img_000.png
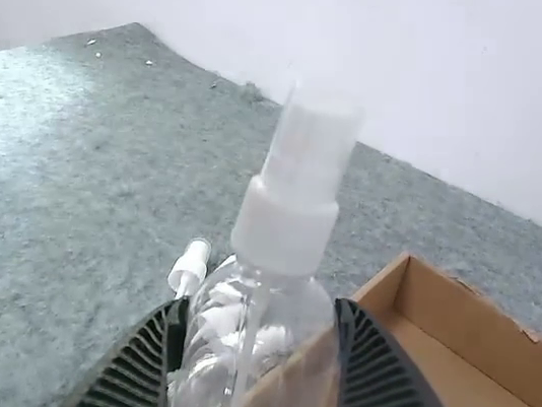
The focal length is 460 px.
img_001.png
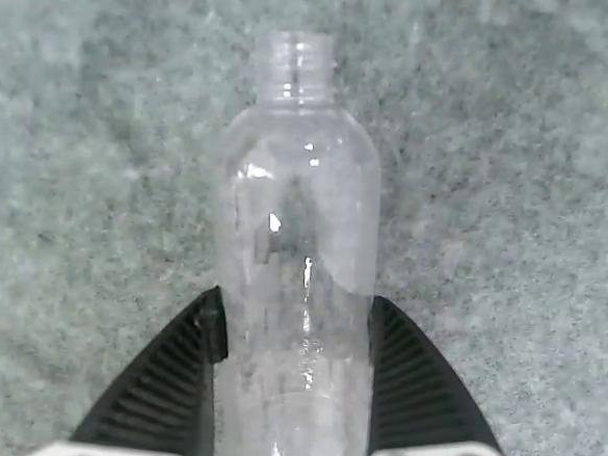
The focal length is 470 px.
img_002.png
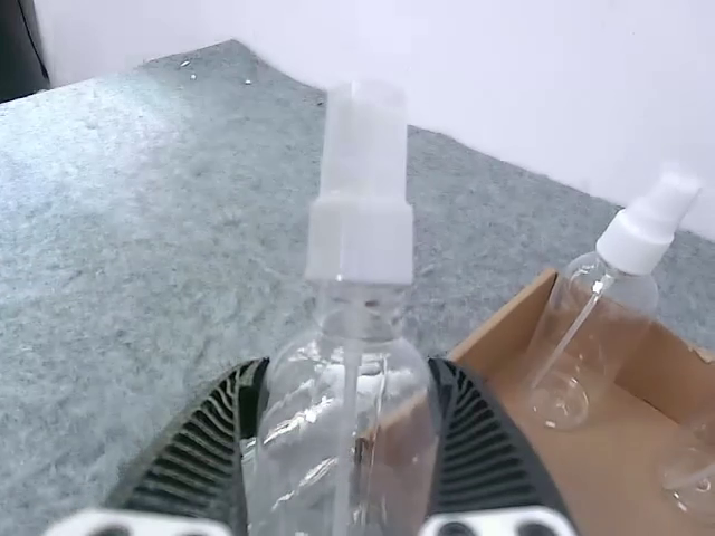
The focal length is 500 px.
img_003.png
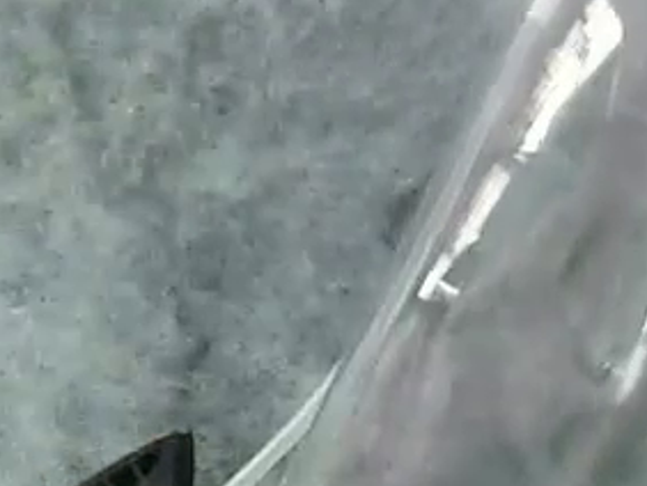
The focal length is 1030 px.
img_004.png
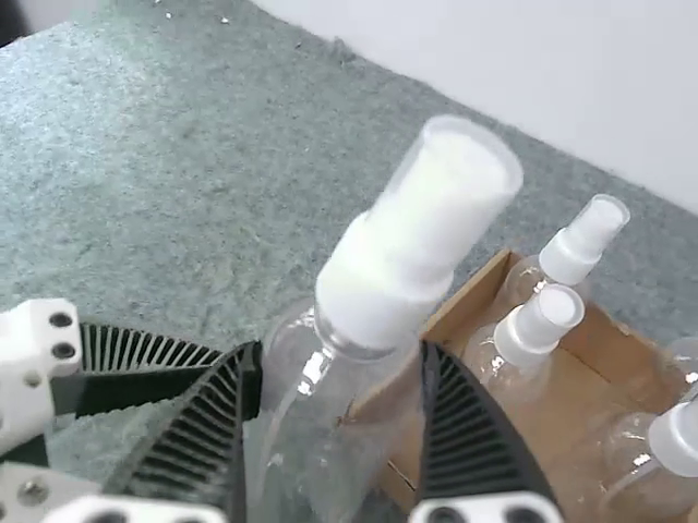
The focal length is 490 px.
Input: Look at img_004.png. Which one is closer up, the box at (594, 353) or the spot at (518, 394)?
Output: It's the spot at (518, 394).
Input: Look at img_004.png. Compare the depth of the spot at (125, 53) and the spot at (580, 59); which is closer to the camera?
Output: Looks like the spot at (580, 59).
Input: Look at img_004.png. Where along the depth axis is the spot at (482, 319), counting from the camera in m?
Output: 0.357 m or so.
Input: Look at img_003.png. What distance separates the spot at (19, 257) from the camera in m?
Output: Approximately 0.198 m.
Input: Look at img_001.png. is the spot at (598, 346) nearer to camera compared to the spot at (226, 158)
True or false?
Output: false
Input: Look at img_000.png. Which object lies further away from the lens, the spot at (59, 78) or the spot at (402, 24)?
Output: The more distant is the spot at (59, 78).
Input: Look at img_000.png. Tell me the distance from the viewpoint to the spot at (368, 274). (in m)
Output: About 0.367 m.
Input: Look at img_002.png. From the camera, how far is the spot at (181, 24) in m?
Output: Close to 0.766 m.
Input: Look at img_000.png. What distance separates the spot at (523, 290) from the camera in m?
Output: Somewhere near 0.376 m.
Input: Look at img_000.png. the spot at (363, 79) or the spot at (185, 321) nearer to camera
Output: The spot at (185, 321) sits closer.
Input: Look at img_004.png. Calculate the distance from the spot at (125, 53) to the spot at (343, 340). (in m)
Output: It's about 0.585 m.
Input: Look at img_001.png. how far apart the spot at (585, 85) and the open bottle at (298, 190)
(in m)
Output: Approximately 0.084 m.
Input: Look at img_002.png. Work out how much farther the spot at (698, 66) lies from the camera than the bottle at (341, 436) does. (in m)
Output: It's 0.277 m farther away.
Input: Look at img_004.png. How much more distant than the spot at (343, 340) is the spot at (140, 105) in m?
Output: 0.395 m farther.
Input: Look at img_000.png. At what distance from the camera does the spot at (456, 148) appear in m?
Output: I'd say 0.478 m.
